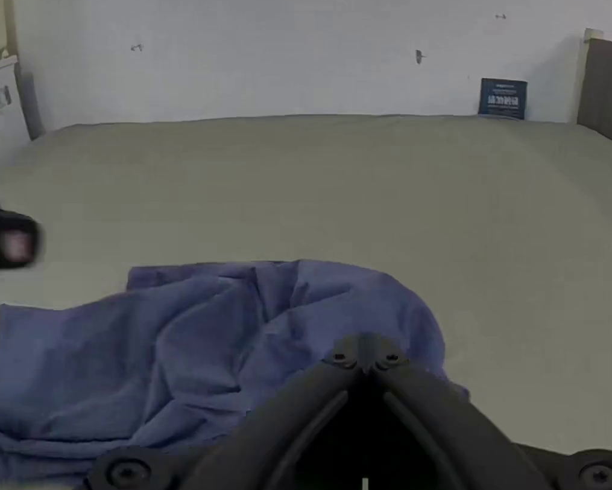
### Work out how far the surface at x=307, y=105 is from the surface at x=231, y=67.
It's about 11.3 inches.

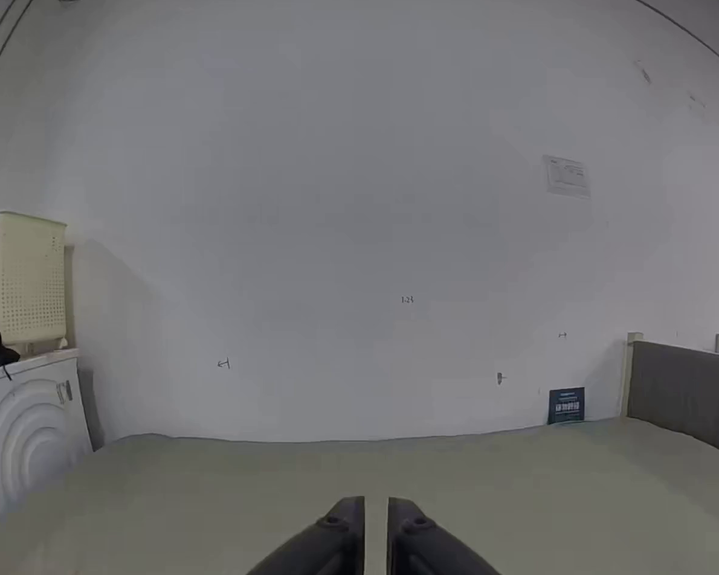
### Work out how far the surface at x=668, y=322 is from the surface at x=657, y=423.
It's about 23.6 inches.

